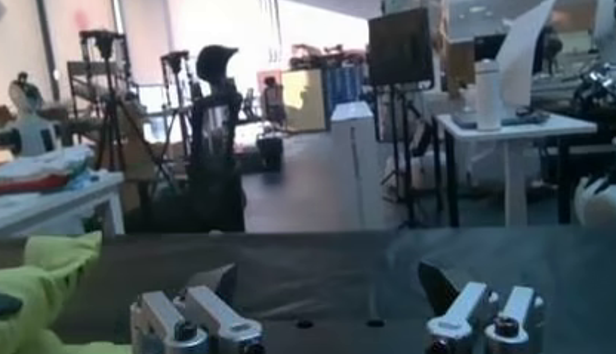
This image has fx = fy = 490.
Of point 400,55 and point 73,58, which lies nearer to the camera?
Point 400,55.
How far does point 259,224 sit from point 489,43?
2.17 m.
Estimate how far from the lens point 265,242 is.
0.67 m.
Estimate the distance between the camera and point 489,43.
3.62 m.
Could you tell me how far apart point 400,55 and point 73,58 really are?
4.03 m.
how about point 86,126, is it farther than 2 m from the camera
(Y/N)
Y.
depth from camera for point 126,285
0.58 m.
